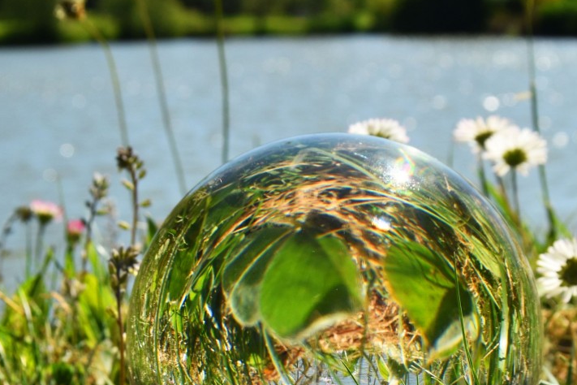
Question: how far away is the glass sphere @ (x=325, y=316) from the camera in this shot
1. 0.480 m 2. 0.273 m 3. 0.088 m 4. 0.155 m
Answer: 2

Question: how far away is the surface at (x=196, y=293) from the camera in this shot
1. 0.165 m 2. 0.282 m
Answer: 2

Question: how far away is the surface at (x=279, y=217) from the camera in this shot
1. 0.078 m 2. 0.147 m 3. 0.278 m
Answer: 3

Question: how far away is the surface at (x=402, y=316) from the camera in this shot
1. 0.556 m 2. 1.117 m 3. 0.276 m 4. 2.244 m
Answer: 3

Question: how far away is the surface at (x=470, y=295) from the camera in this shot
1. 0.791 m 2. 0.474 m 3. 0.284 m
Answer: 3

